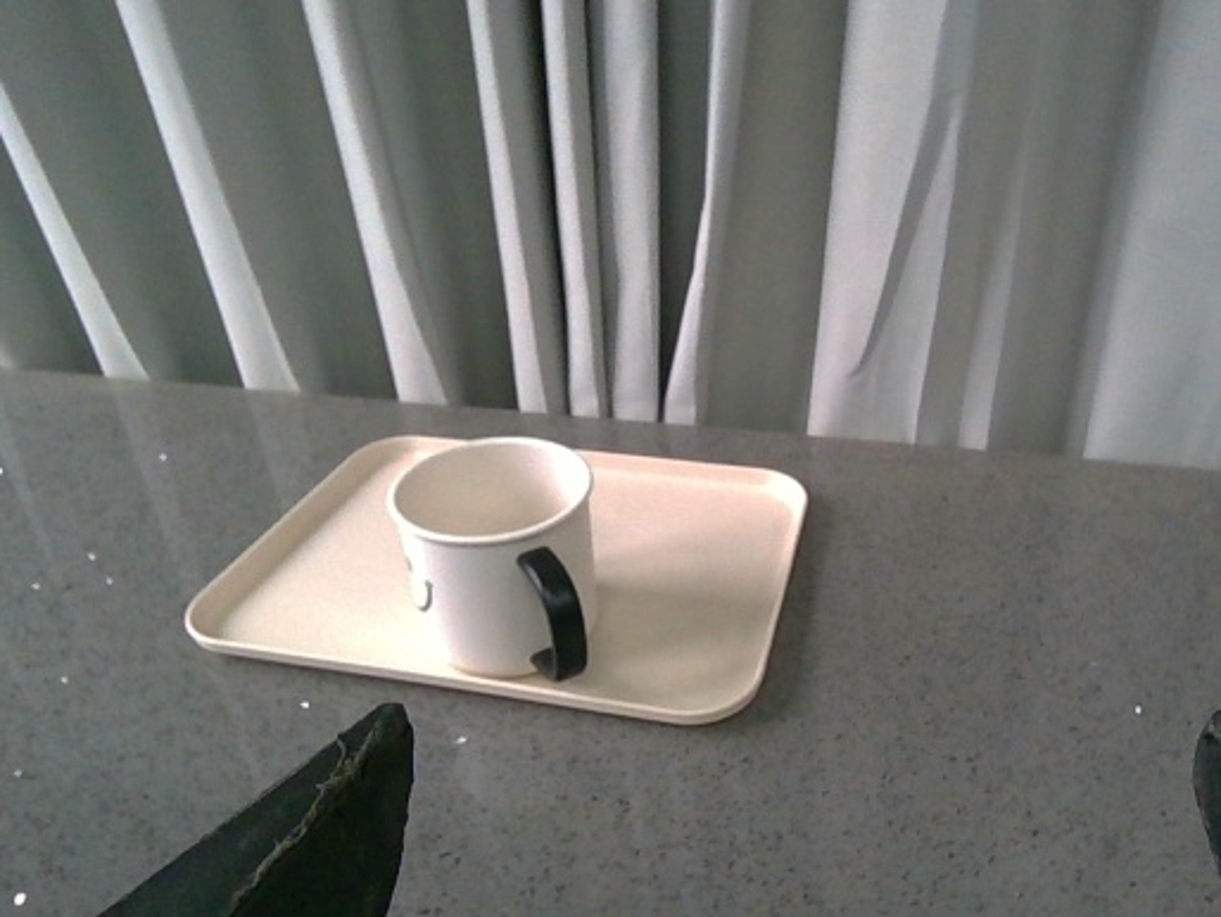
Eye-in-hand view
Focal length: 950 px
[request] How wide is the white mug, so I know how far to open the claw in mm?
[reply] 81
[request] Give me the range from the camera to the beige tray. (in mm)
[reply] 543
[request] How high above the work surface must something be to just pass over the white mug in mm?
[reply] 91
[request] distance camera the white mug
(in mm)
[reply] 496
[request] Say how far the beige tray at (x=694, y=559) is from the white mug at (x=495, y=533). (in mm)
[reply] 114
